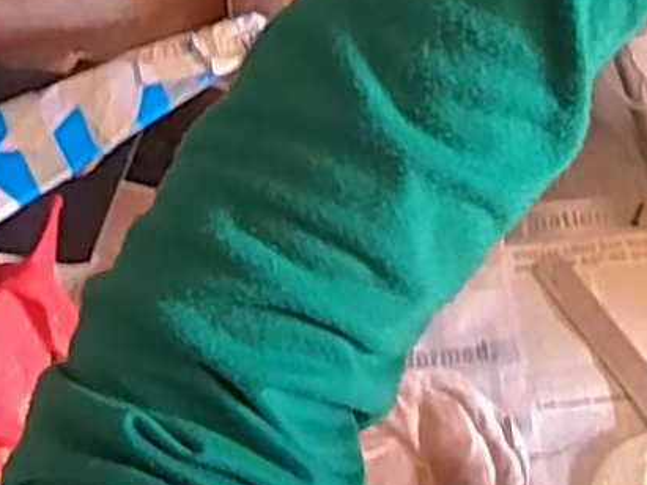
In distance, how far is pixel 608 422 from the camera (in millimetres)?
739

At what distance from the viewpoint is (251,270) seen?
248 millimetres

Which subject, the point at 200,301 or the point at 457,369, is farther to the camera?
the point at 457,369

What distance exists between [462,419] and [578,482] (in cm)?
9.8

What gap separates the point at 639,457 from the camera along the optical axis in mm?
721

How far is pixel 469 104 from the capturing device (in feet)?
0.81

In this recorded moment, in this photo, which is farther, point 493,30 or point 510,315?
point 510,315

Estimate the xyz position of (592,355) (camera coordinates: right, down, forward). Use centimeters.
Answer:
(20.2, 8.5, 75.8)

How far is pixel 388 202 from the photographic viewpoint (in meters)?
0.25

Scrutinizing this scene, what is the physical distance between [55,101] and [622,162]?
44.2cm

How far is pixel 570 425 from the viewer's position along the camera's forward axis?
73.9 cm

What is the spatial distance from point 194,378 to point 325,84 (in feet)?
0.26

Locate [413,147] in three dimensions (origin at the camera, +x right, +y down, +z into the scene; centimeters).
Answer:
(2.2, -2.3, 24.4)

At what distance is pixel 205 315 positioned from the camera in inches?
9.90

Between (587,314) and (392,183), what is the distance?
560 millimetres

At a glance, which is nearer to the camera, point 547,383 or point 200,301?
point 200,301

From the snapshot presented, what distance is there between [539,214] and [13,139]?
40.5cm

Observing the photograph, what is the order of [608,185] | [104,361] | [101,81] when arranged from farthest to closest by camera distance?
[608,185]
[101,81]
[104,361]

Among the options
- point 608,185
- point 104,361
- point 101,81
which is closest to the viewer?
point 104,361

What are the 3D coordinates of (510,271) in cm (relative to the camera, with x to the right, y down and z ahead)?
(14.6, 2.3, 79.1)

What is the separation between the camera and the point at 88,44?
2.591 feet

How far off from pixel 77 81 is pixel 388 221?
51.8 centimetres

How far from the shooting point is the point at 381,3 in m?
0.24
